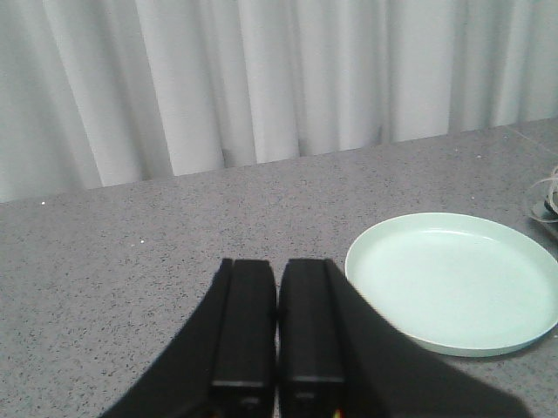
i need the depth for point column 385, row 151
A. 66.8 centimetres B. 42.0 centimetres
A. 66.8 centimetres
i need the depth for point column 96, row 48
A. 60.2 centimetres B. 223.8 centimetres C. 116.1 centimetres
A. 60.2 centimetres
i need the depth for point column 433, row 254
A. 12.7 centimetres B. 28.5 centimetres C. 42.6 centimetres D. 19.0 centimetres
C. 42.6 centimetres
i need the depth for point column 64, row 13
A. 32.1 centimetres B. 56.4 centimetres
B. 56.4 centimetres
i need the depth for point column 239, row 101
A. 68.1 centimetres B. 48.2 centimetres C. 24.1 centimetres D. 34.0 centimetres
A. 68.1 centimetres
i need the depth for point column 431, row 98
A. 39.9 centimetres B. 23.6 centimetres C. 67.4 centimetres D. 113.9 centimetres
C. 67.4 centimetres
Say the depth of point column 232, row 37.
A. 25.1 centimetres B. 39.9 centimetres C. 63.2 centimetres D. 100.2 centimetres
C. 63.2 centimetres
